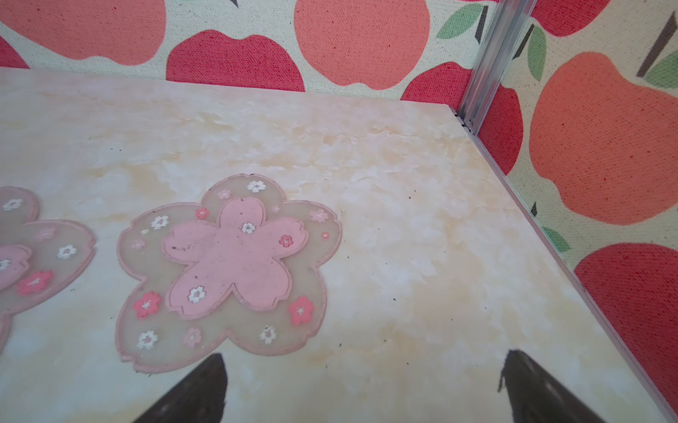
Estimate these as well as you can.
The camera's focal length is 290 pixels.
Q: At what distance from the camera does the spot at pixel (500, 41) appear (centimeters)?
A: 37.5
Q: Find the distance between the spot at pixel (584, 215) and the camera. [centimeters]
A: 28.1
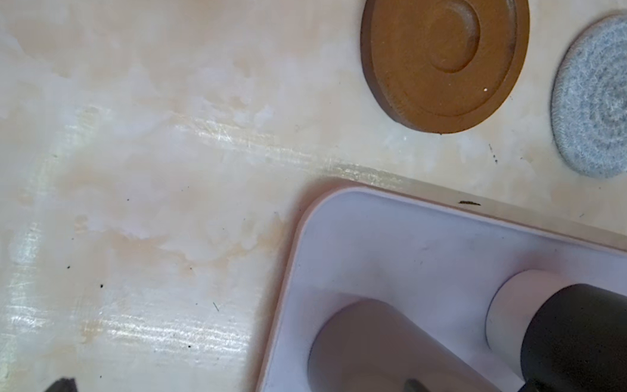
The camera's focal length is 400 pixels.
Q: At what distance from the camera does the spot at pixel (99, 191) appear (centimeters)?
A: 19.3
Q: Find the distance between the spot at pixel (436, 81) and the camera. [centimeters]
A: 25.5
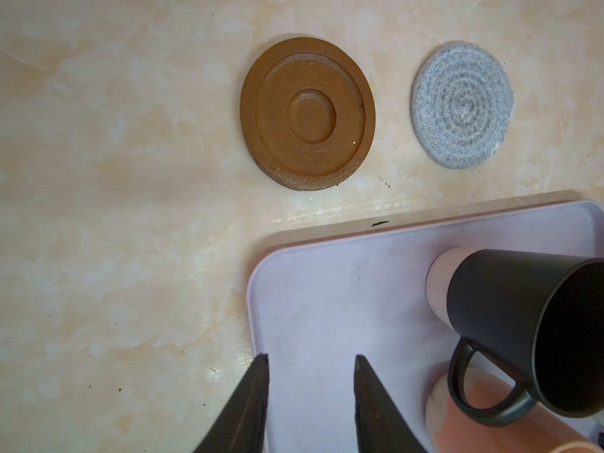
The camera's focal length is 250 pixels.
Q: At what distance from the camera does the spot at pixel (584, 303) appear (centimeters)?
A: 17.0
Q: Find the distance between the spot at pixel (135, 214) and the camera. [centimeters]
A: 19.1
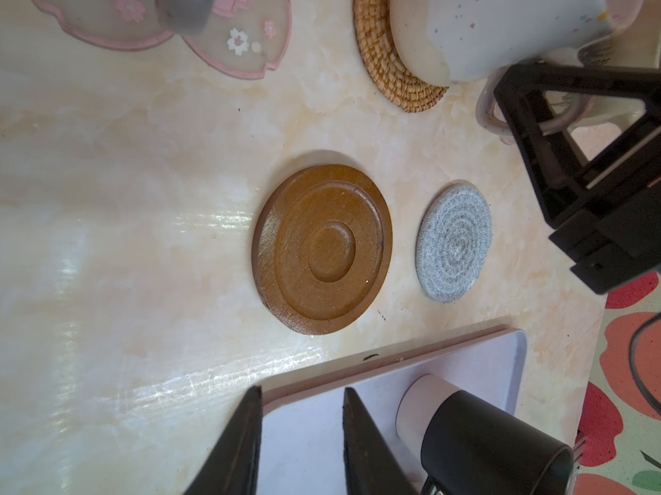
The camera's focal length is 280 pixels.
Q: At what distance from the camera does the spot at pixel (353, 400) appear (centimeters)?
A: 8.6
Q: Find the distance between the spot at pixel (535, 82) and the camera. [centimeters]
A: 15.3
